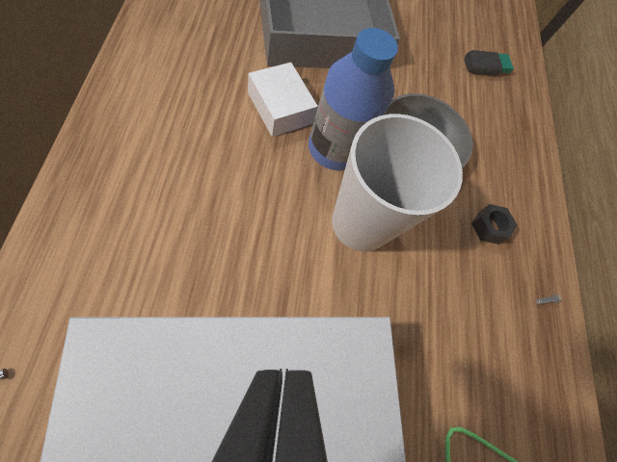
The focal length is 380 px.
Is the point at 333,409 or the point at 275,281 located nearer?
the point at 333,409

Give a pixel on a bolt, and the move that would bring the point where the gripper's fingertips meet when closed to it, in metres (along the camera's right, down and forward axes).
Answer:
(551, 298), offset (0.230, 0.021, 0.240)

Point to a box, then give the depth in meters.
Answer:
(205, 379), 0.226 meters

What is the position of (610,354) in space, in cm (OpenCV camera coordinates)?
(50.0, 20.5, 63.0)

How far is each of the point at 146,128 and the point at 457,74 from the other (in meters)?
0.352

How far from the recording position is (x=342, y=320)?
10.01 inches

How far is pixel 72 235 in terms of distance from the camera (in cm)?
30.3

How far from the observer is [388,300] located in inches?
12.91

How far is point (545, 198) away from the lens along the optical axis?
0.401 metres

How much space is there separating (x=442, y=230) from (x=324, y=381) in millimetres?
197

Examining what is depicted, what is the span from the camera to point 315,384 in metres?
0.236

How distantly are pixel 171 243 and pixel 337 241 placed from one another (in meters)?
0.142

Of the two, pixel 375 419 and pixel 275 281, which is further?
pixel 275 281

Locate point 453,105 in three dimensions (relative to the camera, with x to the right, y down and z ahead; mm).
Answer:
(164, -142, 430)

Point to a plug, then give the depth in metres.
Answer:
(488, 63), 0.446 metres

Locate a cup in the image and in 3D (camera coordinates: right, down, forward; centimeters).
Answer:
(397, 176), at (7.5, -4.6, 32.0)

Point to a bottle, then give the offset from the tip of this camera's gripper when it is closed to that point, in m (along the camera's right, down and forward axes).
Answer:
(353, 96), offset (0.041, -0.142, 0.175)

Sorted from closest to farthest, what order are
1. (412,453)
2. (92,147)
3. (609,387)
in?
(412,453) → (92,147) → (609,387)

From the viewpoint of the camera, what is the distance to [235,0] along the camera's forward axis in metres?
0.434

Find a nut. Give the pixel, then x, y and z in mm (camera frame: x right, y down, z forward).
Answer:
(500, 221), at (188, -9, 371)

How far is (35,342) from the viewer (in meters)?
0.270

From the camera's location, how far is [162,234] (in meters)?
0.316

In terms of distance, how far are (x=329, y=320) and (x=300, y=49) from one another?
11.09 inches
